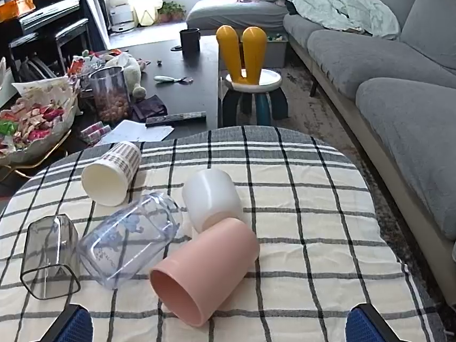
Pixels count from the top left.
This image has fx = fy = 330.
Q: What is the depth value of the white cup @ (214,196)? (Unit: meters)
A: About 0.384 meters.
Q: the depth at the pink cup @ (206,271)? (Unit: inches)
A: 11.8 inches.
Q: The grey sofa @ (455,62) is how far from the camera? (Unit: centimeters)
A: It's roughly 110.2 centimeters from the lens.
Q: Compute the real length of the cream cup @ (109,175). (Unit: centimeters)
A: Around 9.9 centimeters, longest side.
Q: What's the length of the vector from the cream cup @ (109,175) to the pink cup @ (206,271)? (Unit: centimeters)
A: It comes to 22.2 centimeters.
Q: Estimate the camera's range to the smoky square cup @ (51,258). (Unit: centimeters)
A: It's 38.0 centimeters away.
